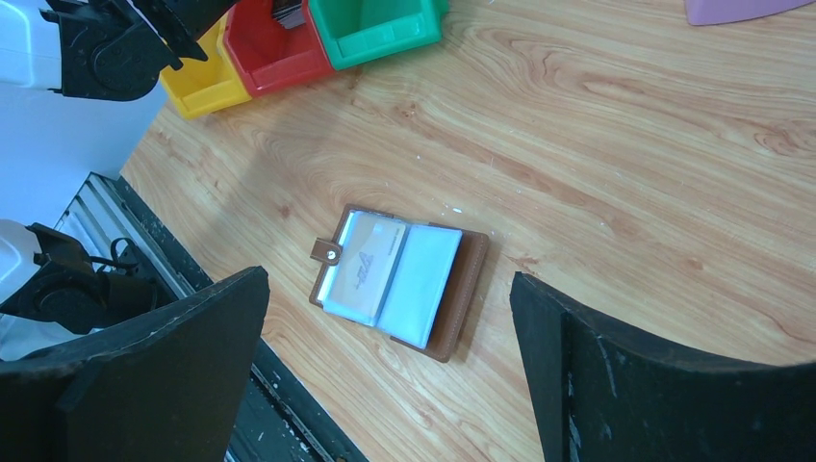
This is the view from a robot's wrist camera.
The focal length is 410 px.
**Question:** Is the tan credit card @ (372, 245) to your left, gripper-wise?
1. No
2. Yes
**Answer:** 2. Yes

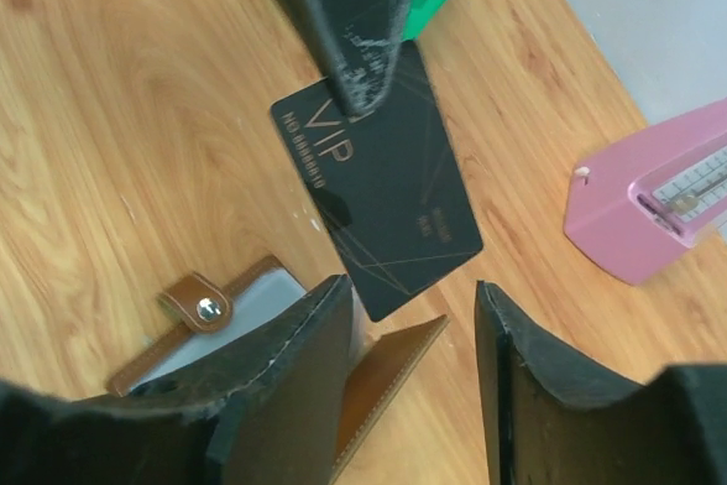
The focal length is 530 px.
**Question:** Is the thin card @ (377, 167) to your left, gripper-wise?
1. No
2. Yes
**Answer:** 2. Yes

